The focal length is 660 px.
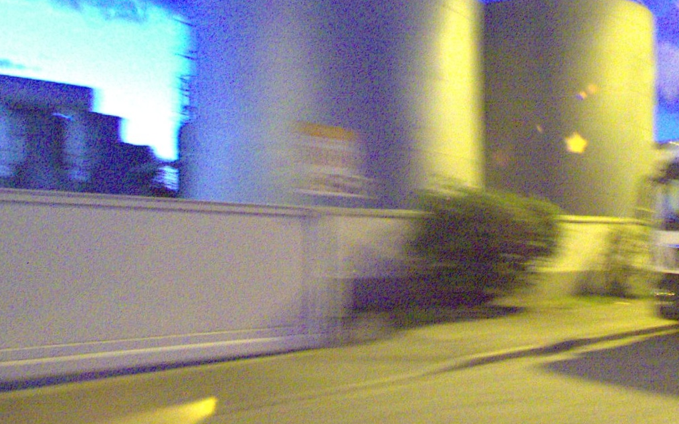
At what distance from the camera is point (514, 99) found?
18.0 m

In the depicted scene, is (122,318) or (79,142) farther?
(79,142)

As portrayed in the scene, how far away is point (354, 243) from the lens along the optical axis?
11147mm

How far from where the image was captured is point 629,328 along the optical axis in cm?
1034

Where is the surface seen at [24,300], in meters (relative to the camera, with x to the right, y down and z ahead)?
(-3.29, 0.90, 7.17)

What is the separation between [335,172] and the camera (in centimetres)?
1105

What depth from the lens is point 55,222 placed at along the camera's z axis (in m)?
7.37

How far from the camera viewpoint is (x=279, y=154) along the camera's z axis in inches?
518

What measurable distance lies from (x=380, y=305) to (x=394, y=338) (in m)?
1.68

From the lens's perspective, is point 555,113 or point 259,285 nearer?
point 259,285

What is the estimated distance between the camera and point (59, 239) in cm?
739

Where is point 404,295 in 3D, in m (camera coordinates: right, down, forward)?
(1.16, 1.44, 11.74)

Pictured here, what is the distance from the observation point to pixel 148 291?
7.96 metres

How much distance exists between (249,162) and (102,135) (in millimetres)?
13549

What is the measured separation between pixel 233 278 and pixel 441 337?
9.61 ft

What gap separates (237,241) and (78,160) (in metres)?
16.9

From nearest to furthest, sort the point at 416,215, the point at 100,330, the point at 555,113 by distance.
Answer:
the point at 100,330, the point at 416,215, the point at 555,113

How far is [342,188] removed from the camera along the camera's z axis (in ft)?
36.5

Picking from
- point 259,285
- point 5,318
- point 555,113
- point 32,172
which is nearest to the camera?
point 5,318

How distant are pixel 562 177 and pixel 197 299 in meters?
12.3

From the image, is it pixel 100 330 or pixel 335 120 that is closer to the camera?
pixel 100 330

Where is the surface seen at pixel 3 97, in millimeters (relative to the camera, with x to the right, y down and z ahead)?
(-10795, -3517, 22375)

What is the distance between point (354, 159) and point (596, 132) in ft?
27.0
